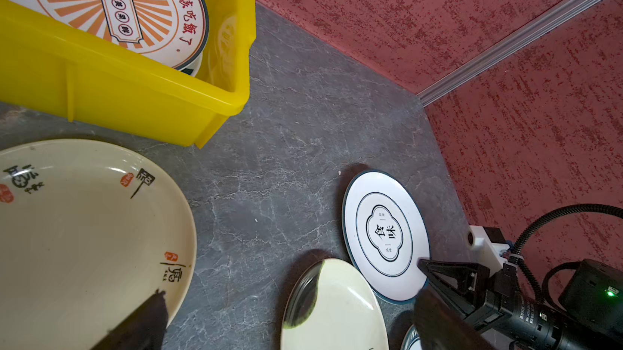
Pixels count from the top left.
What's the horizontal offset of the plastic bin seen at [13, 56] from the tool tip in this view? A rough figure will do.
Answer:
16 centimetres to the left
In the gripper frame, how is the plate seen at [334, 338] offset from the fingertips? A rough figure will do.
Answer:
5 centimetres to the right, 20 centimetres down, 10 centimetres forward
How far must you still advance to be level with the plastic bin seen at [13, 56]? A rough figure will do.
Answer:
about 9 centimetres
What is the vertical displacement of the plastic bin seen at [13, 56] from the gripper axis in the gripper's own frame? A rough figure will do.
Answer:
7 centimetres up
